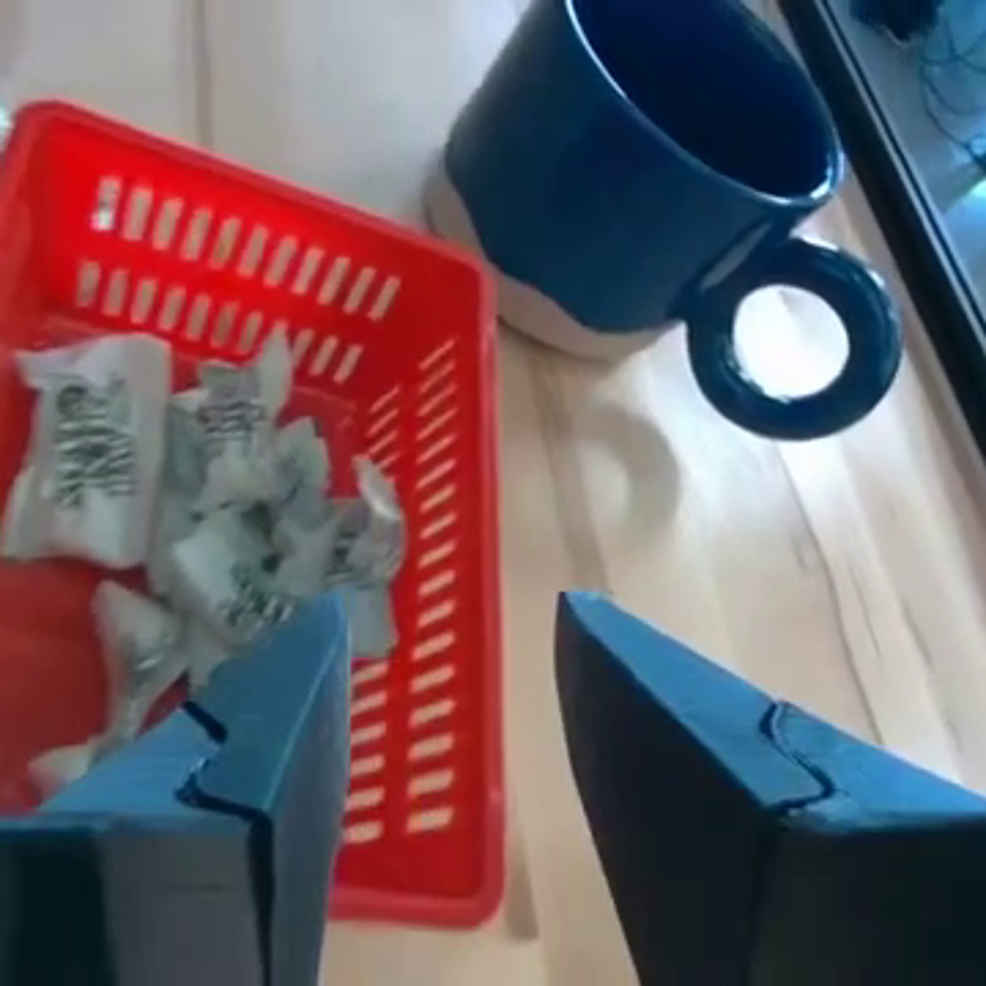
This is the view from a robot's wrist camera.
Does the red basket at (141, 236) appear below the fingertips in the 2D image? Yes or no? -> No.
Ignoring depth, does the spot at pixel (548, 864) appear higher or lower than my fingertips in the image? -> In the image, the spot at pixel (548, 864) appears lower than the fingertips.
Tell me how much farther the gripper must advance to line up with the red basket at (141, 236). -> 4.8 in ahead.
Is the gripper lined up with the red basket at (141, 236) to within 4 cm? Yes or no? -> no
